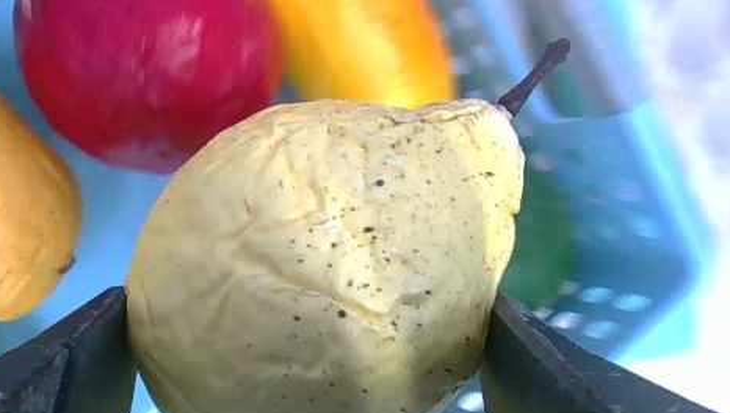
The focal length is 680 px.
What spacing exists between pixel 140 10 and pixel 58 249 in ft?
0.223

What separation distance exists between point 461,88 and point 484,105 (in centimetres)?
13.4

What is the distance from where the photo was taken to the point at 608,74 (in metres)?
0.211

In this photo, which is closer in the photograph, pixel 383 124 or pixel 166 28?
pixel 383 124

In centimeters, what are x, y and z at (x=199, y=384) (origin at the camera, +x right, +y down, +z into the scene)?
(-2.8, 3.0, 11.2)

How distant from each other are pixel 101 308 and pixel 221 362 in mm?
30

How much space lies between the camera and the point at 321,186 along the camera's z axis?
4.40 inches

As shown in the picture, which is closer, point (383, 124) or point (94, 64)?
point (383, 124)

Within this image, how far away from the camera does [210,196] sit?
11.5cm

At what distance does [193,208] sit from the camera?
0.116 metres

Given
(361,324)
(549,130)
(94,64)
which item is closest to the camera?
(361,324)

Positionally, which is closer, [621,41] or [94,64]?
[94,64]

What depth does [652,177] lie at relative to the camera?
8.53 inches

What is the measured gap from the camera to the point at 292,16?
208 millimetres

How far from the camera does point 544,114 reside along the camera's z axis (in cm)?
23.8

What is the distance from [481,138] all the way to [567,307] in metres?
0.134

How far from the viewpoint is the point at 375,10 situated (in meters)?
0.211

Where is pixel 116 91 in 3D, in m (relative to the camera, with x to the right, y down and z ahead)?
(-0.063, -0.029, 0.167)

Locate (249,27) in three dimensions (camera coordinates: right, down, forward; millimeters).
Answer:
(-32, -49, 184)

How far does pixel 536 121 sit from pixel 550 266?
0.167ft

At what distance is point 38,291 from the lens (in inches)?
6.94

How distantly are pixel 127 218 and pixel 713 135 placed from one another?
0.278 m

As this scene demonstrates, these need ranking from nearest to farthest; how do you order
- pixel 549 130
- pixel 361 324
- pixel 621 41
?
pixel 361 324 < pixel 621 41 < pixel 549 130
